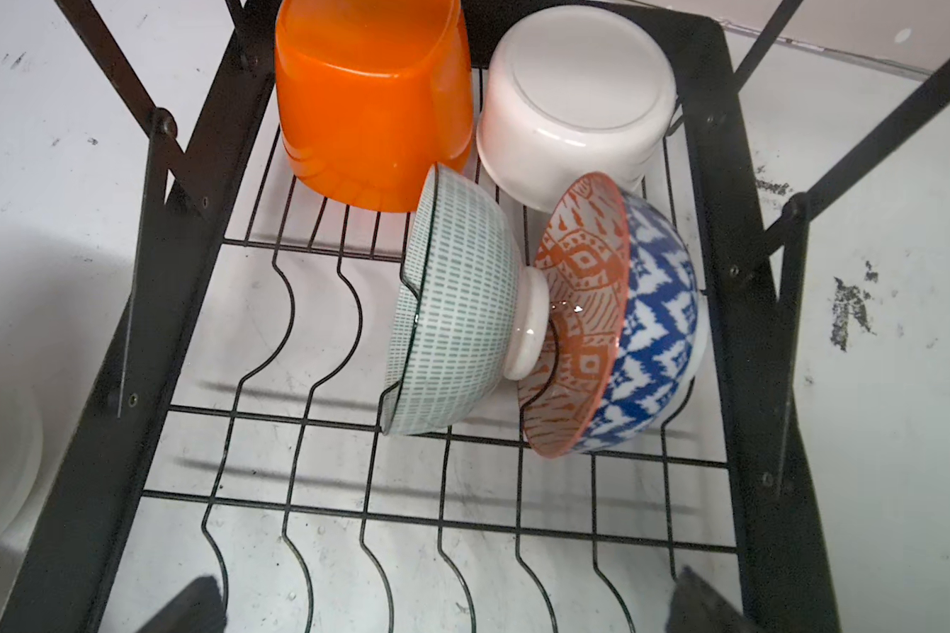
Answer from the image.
<question>Relative to the dish rack at <230, 436>, is the camera's pointing error a rightward one?</question>
<answer>yes</answer>
<question>If you kept only the pixel columns with index above width / 2, would the part of the dish rack at <230, 436> still be visible?</question>
<answer>no</answer>
